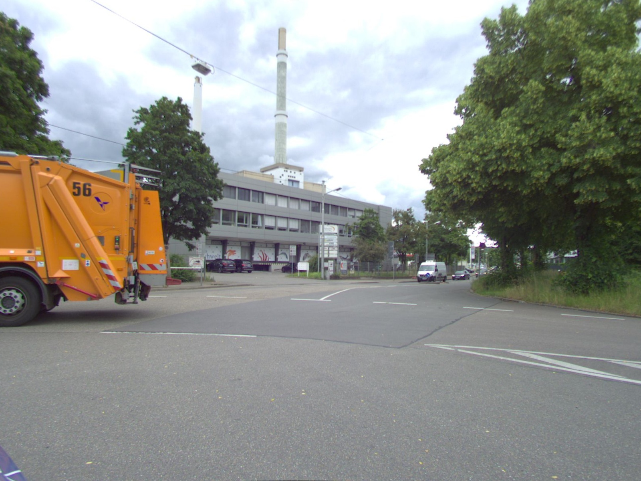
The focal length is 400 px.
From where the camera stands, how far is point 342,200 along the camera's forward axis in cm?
7000

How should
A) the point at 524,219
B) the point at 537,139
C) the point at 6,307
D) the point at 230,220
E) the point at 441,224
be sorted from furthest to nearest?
the point at 441,224, the point at 230,220, the point at 524,219, the point at 537,139, the point at 6,307

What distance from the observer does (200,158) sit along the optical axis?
2433 centimetres

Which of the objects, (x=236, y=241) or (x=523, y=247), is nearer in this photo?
(x=523, y=247)

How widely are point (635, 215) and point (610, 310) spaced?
471 cm

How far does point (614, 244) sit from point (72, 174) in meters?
18.8

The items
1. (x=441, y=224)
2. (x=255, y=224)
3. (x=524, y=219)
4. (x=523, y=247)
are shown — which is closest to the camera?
(x=524, y=219)

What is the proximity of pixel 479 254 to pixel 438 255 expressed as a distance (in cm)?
4970

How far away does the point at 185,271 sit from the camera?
928 cm

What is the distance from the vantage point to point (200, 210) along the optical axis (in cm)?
2469

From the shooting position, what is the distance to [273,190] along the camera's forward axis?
57476 millimetres

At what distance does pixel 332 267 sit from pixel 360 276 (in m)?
6.02

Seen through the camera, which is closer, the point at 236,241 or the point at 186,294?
the point at 186,294

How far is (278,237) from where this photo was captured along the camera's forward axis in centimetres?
5805

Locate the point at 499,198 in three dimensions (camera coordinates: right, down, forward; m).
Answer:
(8.60, -1.98, 19.81)

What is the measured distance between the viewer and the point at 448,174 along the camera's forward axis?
55.4 ft

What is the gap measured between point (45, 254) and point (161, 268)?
2333 millimetres

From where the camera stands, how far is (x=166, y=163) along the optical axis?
76.2 feet

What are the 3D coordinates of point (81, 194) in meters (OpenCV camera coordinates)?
(-4.99, -0.93, 8.04)

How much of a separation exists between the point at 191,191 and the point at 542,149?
21929 millimetres

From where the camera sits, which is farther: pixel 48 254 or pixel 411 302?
pixel 411 302

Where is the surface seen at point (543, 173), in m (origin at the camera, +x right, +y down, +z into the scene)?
(8.07, -2.36, 15.06)

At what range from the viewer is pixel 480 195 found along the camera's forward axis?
54.2ft
